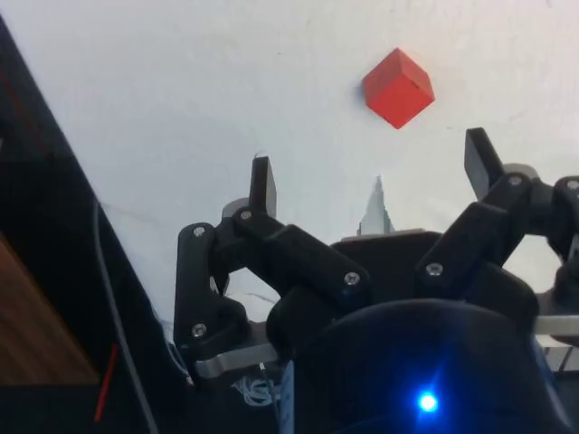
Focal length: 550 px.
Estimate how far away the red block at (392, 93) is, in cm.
55.9
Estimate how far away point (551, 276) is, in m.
0.83
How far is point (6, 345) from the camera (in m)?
1.08
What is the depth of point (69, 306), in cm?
132.5
